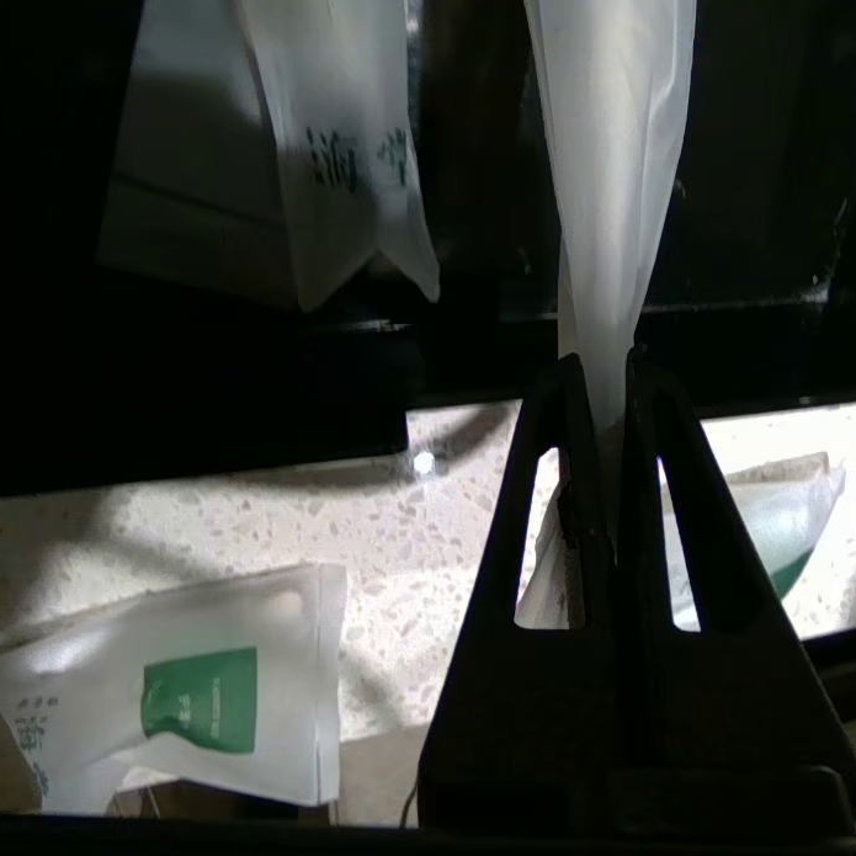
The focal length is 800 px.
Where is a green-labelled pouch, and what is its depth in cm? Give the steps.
Position in the image: (197, 700)
Opposite edges: (142, 700), (255, 700)
Size in the image = 255 - 142 = 113 px
Real size ≈ 2.7 cm
Distance from the camera = focal length * real size / size in the image = 800 * 2.7 / 113 = 19.1 cm
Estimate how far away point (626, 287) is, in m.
0.120
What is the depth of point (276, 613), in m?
0.218
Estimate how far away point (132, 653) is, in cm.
20.6
